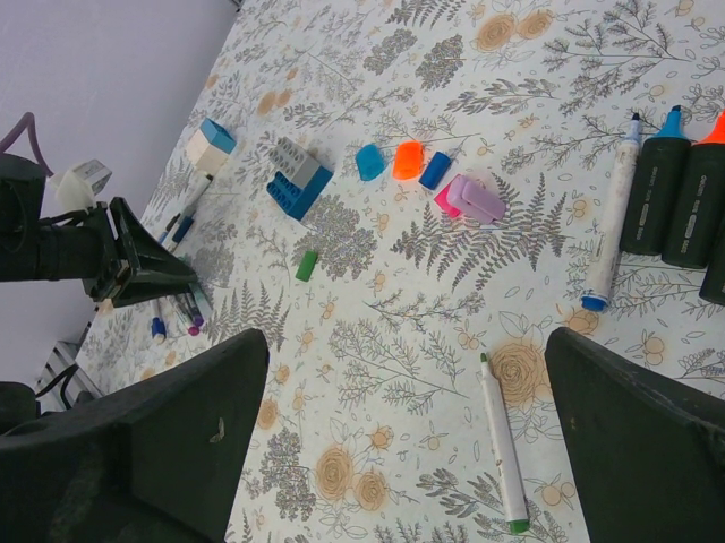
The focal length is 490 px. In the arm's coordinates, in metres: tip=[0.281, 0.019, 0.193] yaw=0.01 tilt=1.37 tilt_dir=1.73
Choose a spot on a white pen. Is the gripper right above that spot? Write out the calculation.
White pen: pixel (596, 296)
Going straight down, the gripper lands at: (598, 418)
Gap right in the picture: about 0.016 m
Gap up in the picture: about 0.069 m
Picture right, in the arm's axes = (cos(yaw), sin(yaw)) = (cos(0.01), sin(0.01)) = (1.000, 0.010)
Picture up, in the arm's axes = (-sin(yaw), cos(yaw)) = (-0.010, 1.000)
Move = gap right * picture right + gap up * picture up = 0.016 * (1.000, 0.010) + 0.069 * (-0.010, 1.000) = (0.015, 0.069) m
New position = tip + move = (0.281, 0.019) + (0.015, 0.069) = (0.296, 0.088) m
Distance to move = sqrt(0.015^2 + 0.069^2) = 0.071 m
Lined up (within 0.02 m)? 0.071 >= 0.02, so no
